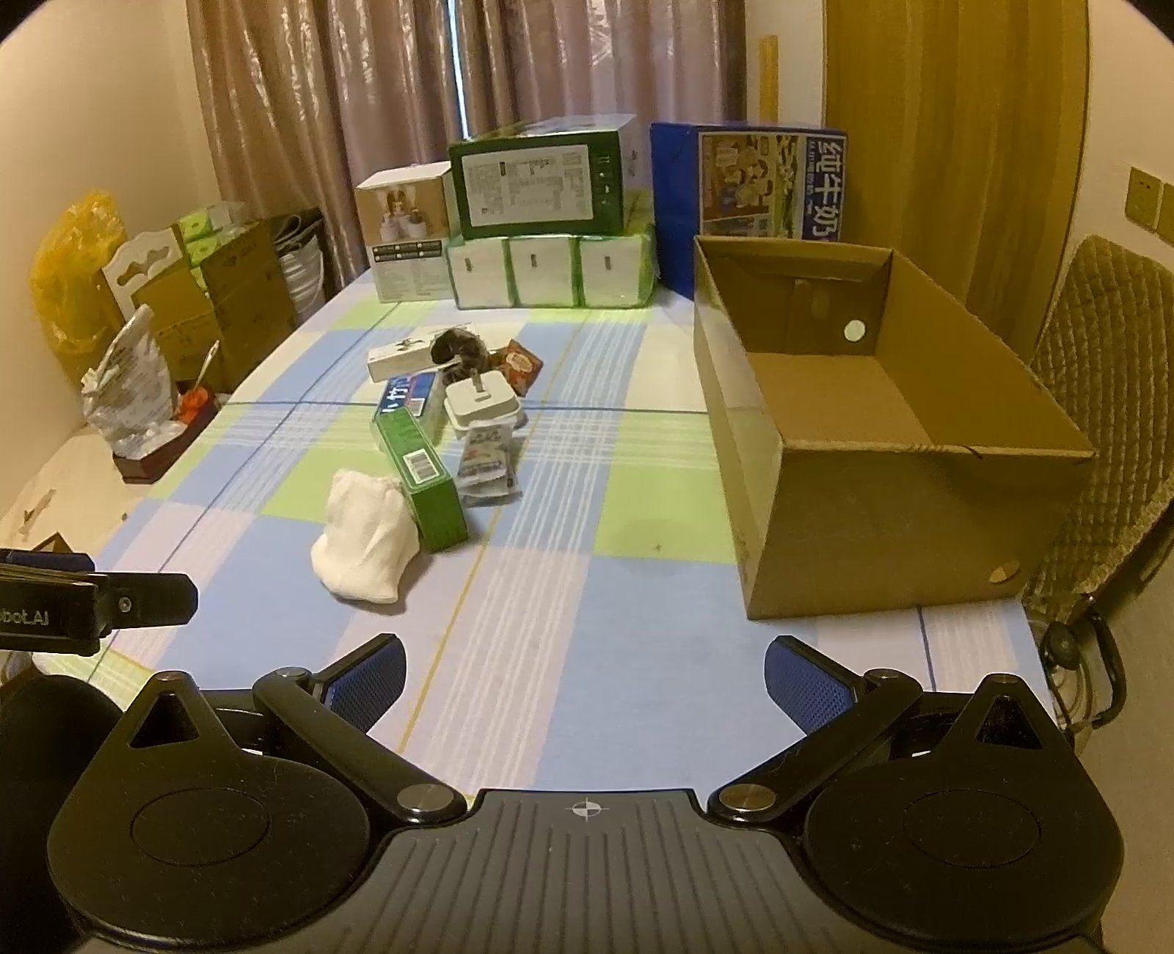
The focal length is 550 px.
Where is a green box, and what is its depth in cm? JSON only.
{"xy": [430, 492], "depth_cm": 35.0}
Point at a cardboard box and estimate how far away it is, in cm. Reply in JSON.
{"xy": [899, 461], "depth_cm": 23.0}
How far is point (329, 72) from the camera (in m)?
1.177
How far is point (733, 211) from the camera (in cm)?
58.5
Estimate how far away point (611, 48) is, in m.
1.114
